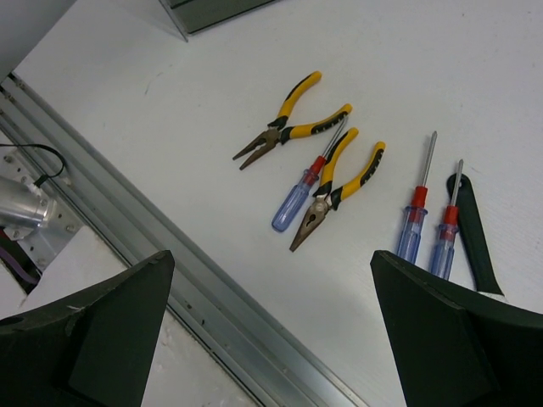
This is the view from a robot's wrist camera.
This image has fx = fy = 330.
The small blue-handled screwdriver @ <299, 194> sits 25 centimeters from the gripper's fingertips.
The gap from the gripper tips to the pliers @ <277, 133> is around 30 centimeters.
